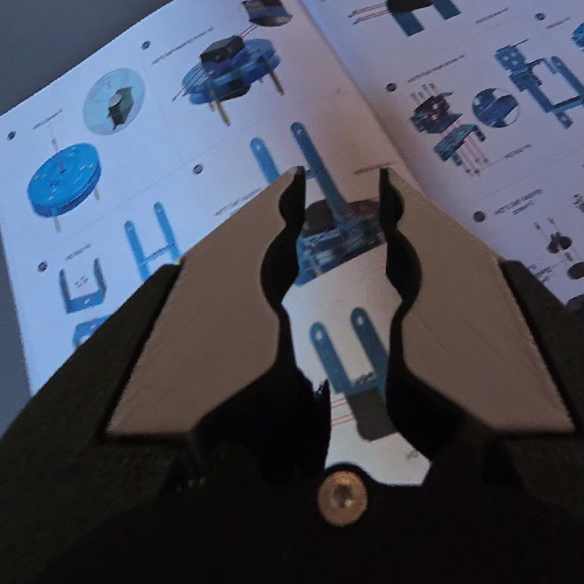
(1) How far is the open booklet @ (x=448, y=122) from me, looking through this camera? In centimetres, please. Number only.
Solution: 20.5
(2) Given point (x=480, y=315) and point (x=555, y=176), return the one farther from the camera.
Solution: point (x=555, y=176)
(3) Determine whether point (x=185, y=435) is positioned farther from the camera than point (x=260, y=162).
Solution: No.
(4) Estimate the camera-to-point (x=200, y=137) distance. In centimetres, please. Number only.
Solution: 22.0
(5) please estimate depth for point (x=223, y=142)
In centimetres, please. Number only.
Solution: 21.5
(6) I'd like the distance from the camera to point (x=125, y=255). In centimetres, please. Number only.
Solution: 22.9
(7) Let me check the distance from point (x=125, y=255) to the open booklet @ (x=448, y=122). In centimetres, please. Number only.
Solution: 17.6
